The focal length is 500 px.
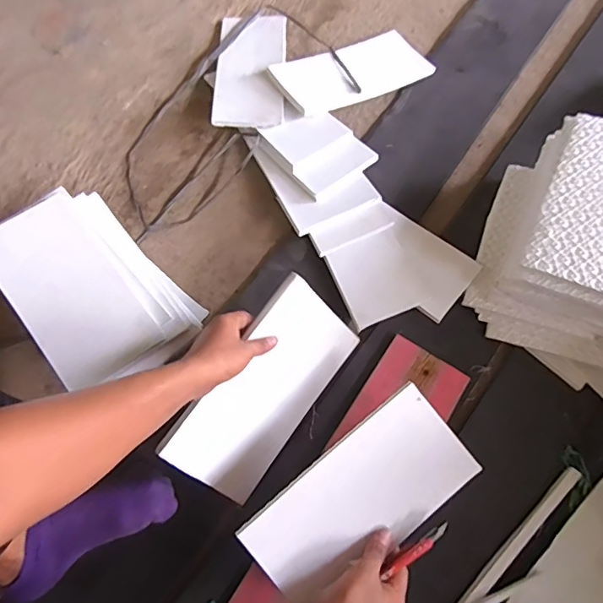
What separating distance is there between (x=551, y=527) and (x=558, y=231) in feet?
1.294

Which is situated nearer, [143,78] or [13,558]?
[13,558]

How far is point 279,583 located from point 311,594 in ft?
0.120

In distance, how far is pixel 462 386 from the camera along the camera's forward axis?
0.732 metres

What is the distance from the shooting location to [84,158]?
2.743ft

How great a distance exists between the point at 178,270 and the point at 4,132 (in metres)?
0.392

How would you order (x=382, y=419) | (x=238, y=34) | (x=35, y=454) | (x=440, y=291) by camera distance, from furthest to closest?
(x=238, y=34)
(x=440, y=291)
(x=382, y=419)
(x=35, y=454)

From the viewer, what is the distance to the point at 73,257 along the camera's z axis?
0.691m

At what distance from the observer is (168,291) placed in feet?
2.354

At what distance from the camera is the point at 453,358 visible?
0.740 meters

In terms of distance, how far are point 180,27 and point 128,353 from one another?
643mm

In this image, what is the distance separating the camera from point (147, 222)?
0.805 metres

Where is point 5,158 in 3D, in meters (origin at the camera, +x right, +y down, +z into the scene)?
(-0.490, -0.237, 0.821)

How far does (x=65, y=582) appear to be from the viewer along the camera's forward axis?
2.034ft

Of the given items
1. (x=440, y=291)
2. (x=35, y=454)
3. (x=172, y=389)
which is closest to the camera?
(x=35, y=454)

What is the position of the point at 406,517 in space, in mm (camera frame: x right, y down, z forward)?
(125, 256, 589)

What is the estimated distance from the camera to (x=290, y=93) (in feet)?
2.769

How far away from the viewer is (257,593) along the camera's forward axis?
631 mm

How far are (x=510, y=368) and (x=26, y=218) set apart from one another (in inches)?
29.22

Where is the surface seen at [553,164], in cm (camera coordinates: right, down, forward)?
(35.3, -19.2, 69.4)

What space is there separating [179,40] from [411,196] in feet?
1.706

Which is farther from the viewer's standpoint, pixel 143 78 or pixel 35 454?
pixel 143 78

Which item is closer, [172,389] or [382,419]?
[172,389]
